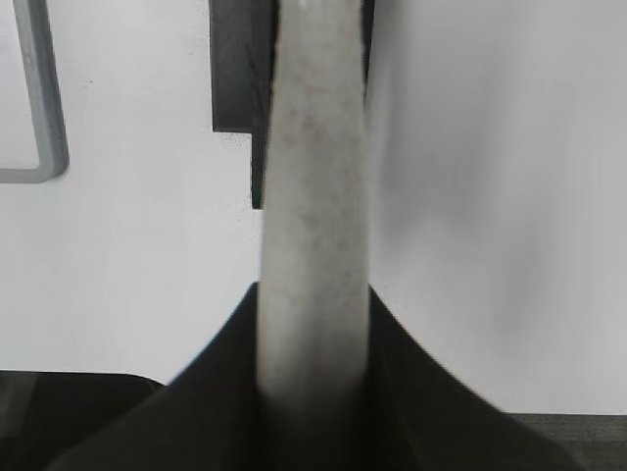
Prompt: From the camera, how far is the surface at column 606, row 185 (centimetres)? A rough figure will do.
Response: 28

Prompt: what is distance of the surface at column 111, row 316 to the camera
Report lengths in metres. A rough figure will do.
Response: 0.29

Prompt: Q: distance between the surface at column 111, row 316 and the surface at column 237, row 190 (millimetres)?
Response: 112

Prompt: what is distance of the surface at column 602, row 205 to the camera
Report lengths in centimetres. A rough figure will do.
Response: 28

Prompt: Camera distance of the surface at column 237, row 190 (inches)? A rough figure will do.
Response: 10

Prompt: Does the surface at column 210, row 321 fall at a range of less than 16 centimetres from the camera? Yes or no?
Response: No.

